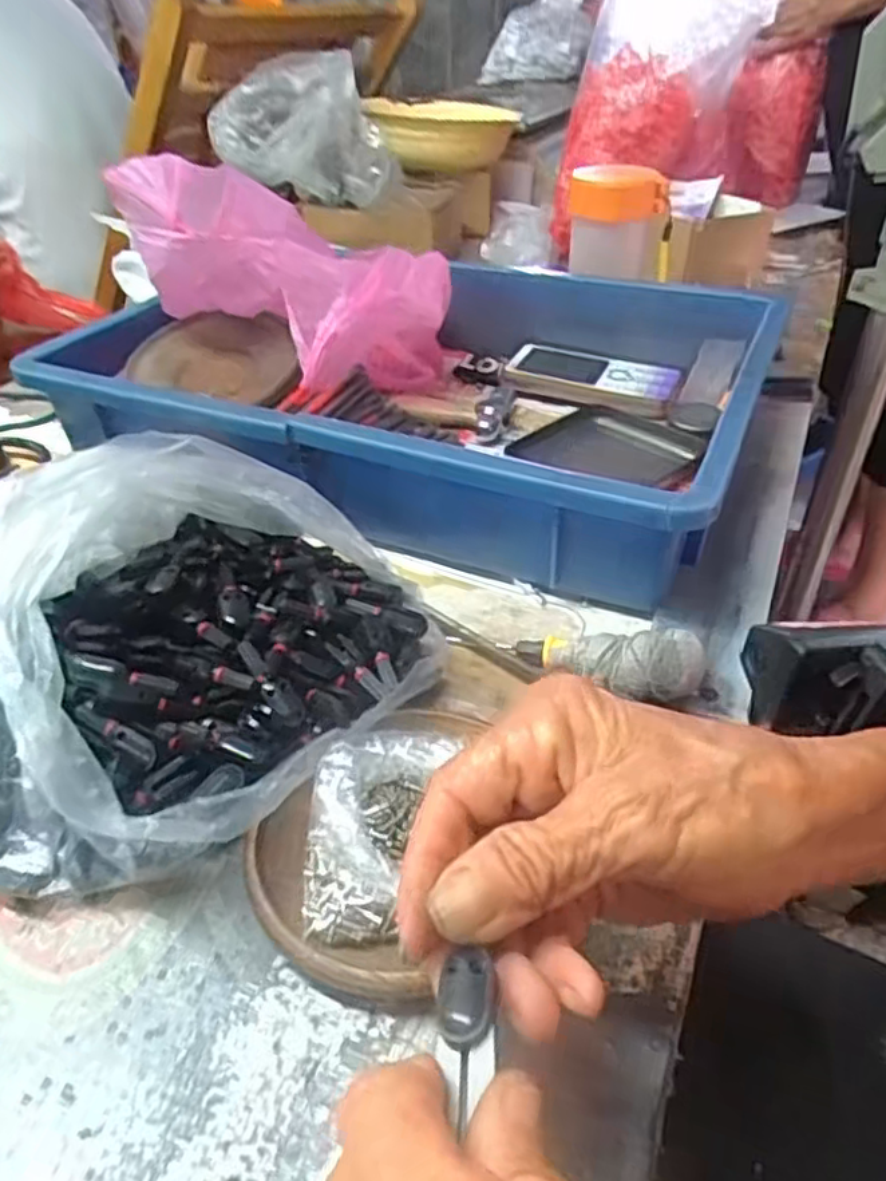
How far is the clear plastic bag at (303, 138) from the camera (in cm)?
79.8
